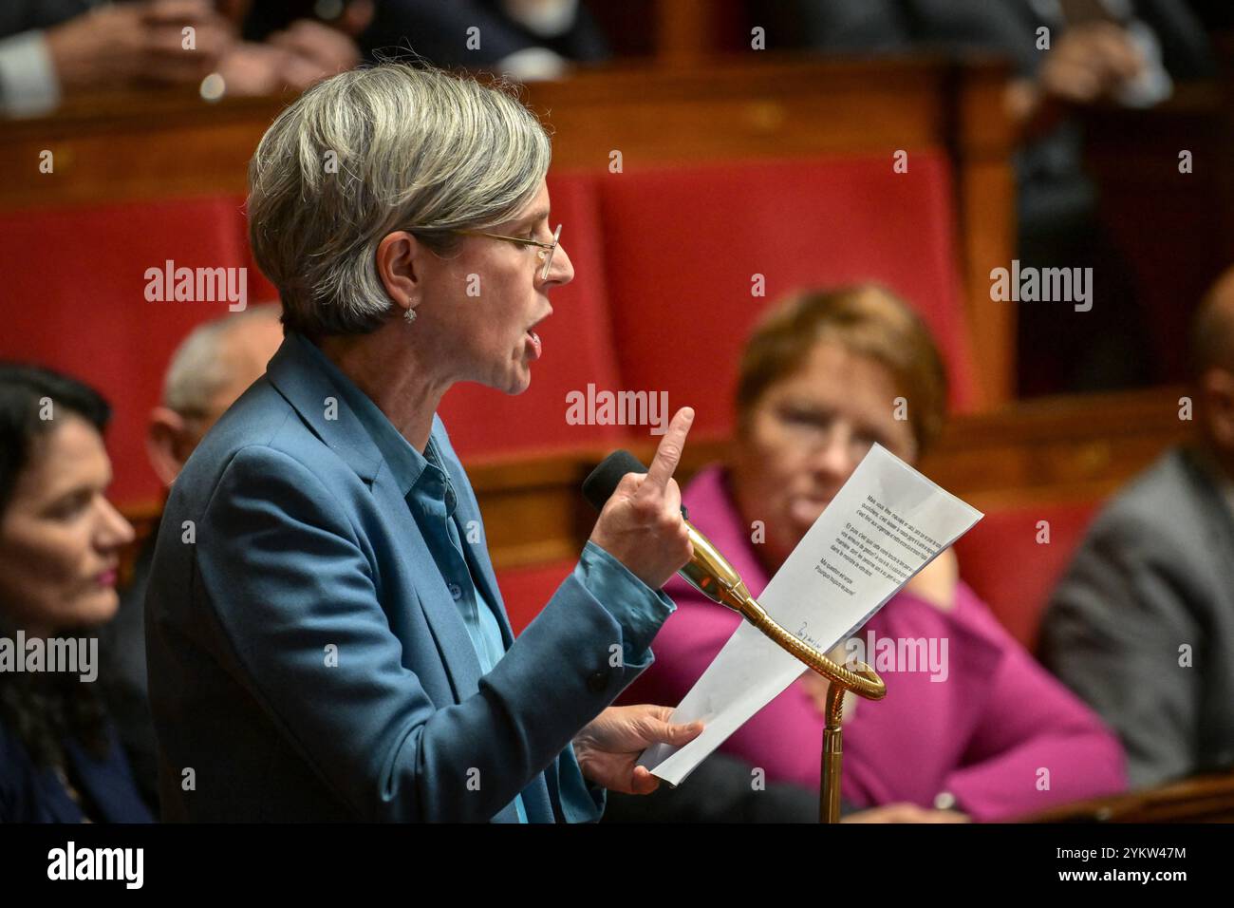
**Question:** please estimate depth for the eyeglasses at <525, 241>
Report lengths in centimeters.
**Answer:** 166.9 centimeters

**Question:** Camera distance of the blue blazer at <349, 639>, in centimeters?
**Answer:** 155.7 centimeters

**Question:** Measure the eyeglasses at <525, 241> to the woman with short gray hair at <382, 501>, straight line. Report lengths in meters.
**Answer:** 0.202 meters

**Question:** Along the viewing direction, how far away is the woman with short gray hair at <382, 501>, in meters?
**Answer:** 1.640 meters

